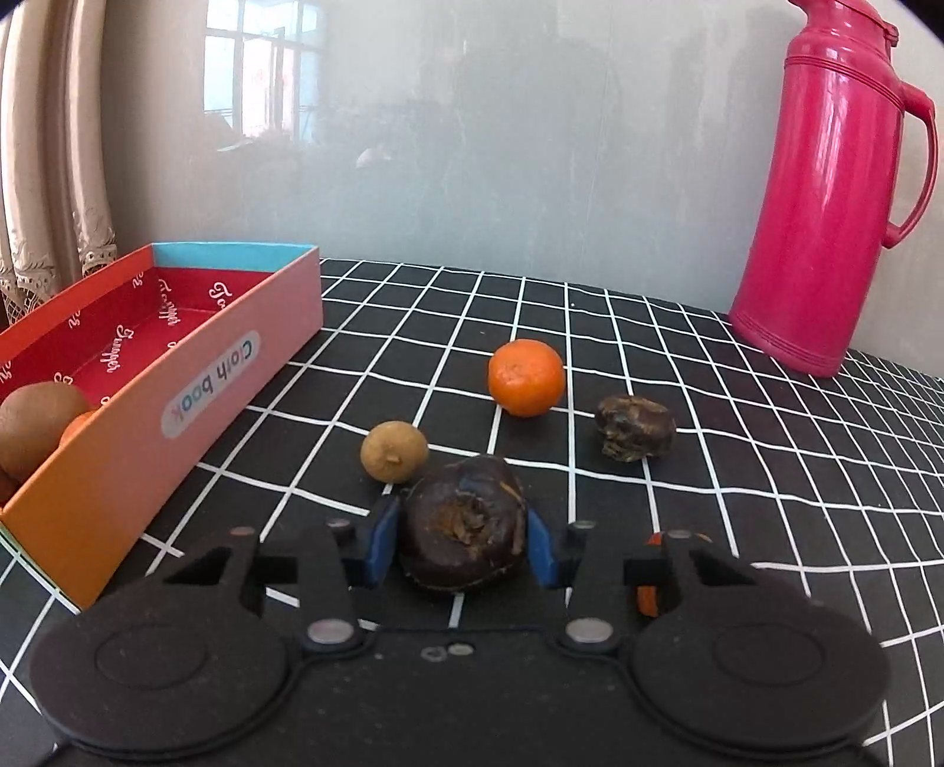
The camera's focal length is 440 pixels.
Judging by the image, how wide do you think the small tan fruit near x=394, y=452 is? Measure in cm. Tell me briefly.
Just about 2.4 cm.
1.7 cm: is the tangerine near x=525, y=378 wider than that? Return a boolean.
true
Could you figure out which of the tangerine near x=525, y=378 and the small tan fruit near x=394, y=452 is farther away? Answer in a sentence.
The tangerine is further.
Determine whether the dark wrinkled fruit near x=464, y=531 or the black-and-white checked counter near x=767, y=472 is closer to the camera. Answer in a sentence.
It looks like the dark wrinkled fruit is nearer.
